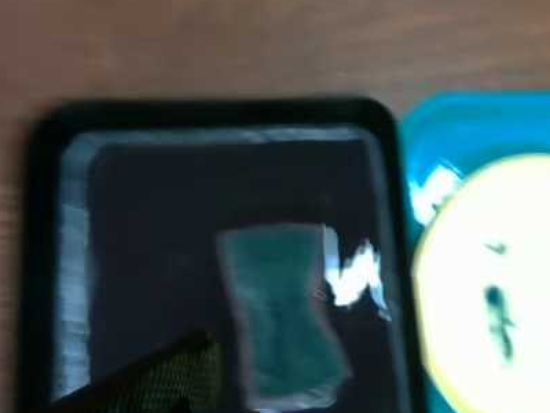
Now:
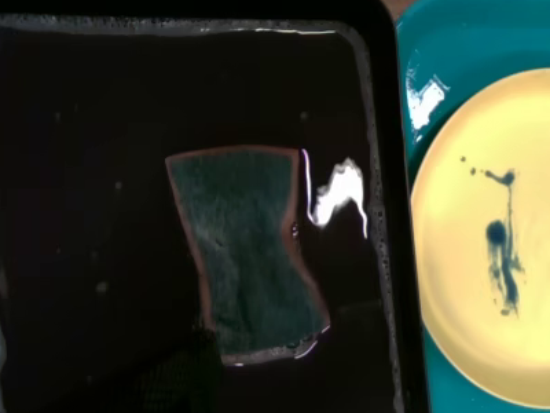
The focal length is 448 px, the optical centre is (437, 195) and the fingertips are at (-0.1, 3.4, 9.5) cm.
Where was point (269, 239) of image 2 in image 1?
[301, 299]
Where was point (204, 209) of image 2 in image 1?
[249, 274]
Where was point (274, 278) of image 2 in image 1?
[303, 332]
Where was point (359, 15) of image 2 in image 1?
[372, 122]
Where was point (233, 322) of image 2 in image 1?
[270, 370]
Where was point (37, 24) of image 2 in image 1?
[137, 140]
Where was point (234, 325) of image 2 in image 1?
[271, 372]
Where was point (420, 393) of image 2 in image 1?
out of view
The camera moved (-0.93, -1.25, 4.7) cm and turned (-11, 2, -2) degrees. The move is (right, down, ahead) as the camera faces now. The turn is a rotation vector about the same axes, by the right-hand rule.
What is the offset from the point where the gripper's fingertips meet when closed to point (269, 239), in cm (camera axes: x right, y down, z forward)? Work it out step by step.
Match in image 1: (301, 299)
Lens distortion: small
Corrected for the turn = (301, 299) rotated by (11, -2, 2) degrees = (285, 207)
Disparity in y = 207 - 239 = -32 px
Pixels from centre = 207 - 195 = 12 px
Depth = (focal length * move down - pixels from centre * move ahead) / disparity = (448 * (-1.25) - 12 * 4.7) / (-32) = (-560 - 56.4) / (-32) = -616.4 / (-32) = 19.3 cm
Right of the camera = (x - centre x) * depth / focal length = (269 - 437) * 19.3 / 448 = -7.2 cm
Down from the camera = (y - centre y) * depth / focal length = (239 - 195) * 19.3 / 448 = 1.9 cm
From the fingertips = (right, down, depth) - fingertips = (-7.2, 1.9, 19.3) - (-0.1, 3.4, 9.5) = (-7.1, -1.5, 9.8) cm
Would closing now pinch that exact spot? no
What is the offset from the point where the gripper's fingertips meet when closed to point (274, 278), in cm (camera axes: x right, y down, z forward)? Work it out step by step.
Match in image 1: (303, 332)
Lens distortion: small
Corrected for the turn = (303, 332) rotated by (11, -2, 2) degrees = (288, 238)
Disparity in y = 238 - 278 = -40 px
Pixels from centre = 238 - 195 = 43 px
Depth = (focal length * move down - pixels from centre * move ahead) / disparity = (448 * (-1.25) - 43 * 4.7) / (-40) = (-560 - 202.1) / (-40) = -762.1 / (-40) = 19.1 cm
Right of the camera = (x - centre x) * depth / focal length = (274 - 437) * 19.1 / 448 = -6.9 cm
Down from the camera = (y - centre y) * depth / focal length = (278 - 195) * 19.1 / 448 = 3.5 cm
From the fingertips = (right, down, depth) - fingertips = (-6.9, 3.5, 19.1) - (-0.1, 3.4, 9.5) = (-6.8, 0.1, 9.6) cm
Would closing now pinch that exact spot? no
